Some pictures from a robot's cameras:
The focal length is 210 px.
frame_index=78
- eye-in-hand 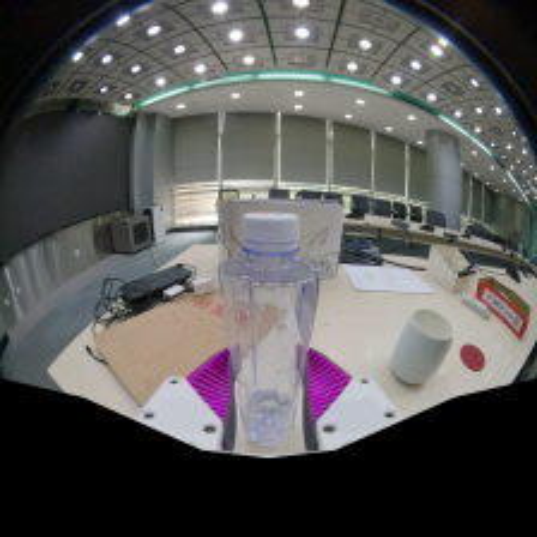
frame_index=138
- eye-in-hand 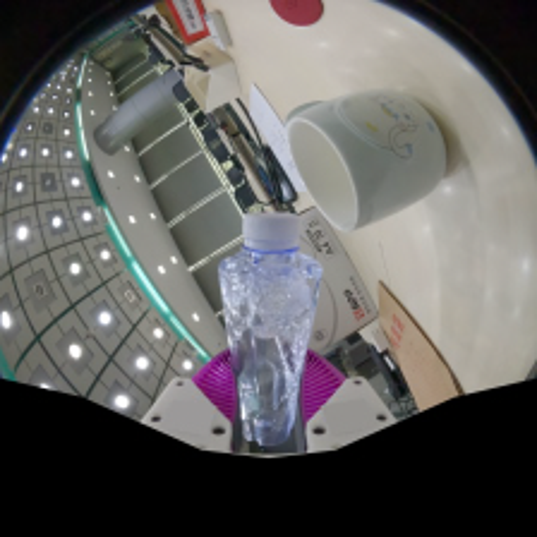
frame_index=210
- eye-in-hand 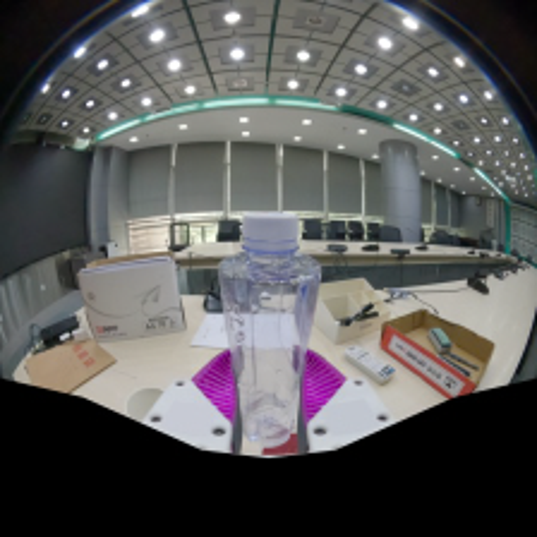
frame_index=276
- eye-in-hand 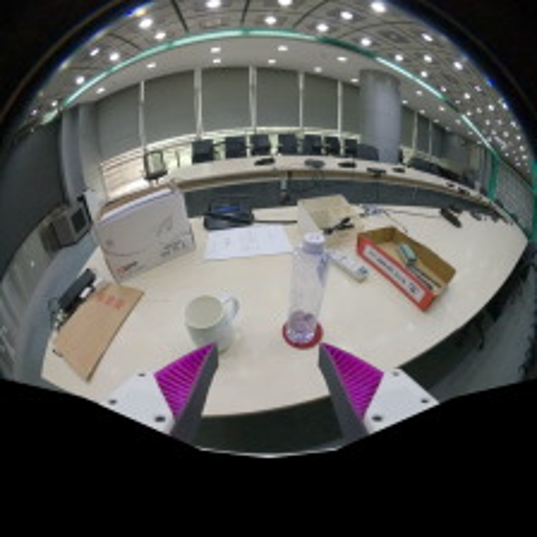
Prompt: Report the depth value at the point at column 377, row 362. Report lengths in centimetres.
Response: 36.8 centimeters, roughly.

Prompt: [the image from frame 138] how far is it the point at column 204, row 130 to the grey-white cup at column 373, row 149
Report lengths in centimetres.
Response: Just about 583.3 centimeters.

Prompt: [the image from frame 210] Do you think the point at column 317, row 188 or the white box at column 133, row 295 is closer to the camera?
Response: Closer: the white box at column 133, row 295

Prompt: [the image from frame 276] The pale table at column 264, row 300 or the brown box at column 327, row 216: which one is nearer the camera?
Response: The pale table sits closer.

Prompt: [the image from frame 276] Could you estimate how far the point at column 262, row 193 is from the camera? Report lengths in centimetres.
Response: 234.3 centimeters from the camera.

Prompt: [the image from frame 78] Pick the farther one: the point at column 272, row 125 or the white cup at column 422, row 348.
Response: The point at column 272, row 125 lies farther out.

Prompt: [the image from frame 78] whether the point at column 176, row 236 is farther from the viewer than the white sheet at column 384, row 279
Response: Yes

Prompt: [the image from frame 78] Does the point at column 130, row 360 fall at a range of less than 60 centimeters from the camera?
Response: Yes

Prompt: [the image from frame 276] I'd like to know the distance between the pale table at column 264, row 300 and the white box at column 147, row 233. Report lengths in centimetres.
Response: Somewhere around 41.7 centimeters.

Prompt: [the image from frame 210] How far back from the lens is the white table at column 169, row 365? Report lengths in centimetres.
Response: The depth is 42.0 centimeters.

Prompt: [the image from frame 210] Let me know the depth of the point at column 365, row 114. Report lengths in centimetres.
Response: 280.4 centimeters.

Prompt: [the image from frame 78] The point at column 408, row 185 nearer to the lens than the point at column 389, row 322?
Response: No

